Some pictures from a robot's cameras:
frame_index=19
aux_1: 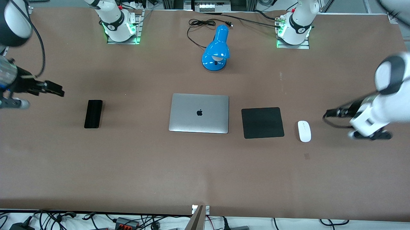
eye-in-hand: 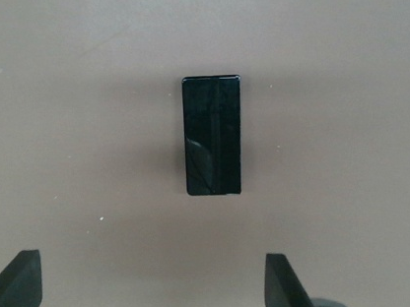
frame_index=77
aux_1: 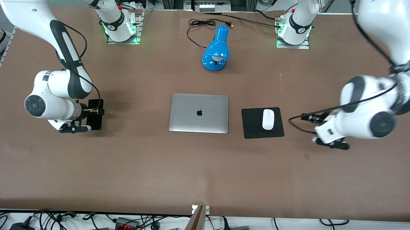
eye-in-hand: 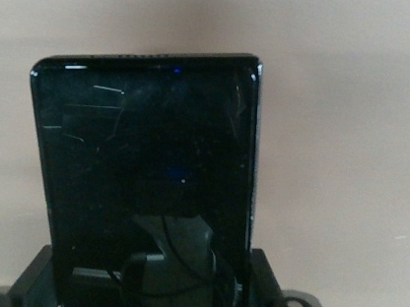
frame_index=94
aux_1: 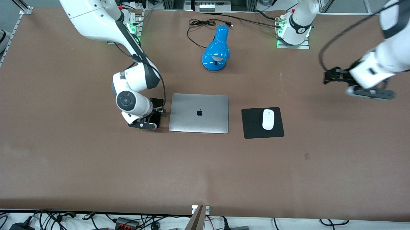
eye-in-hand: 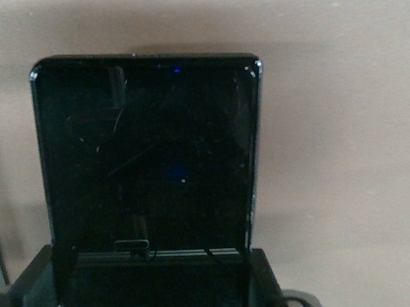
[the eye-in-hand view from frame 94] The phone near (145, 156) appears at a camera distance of 120 millimeters.
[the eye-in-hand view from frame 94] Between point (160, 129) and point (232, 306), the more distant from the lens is point (232, 306).
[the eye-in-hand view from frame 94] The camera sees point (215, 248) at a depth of 134 millimeters.
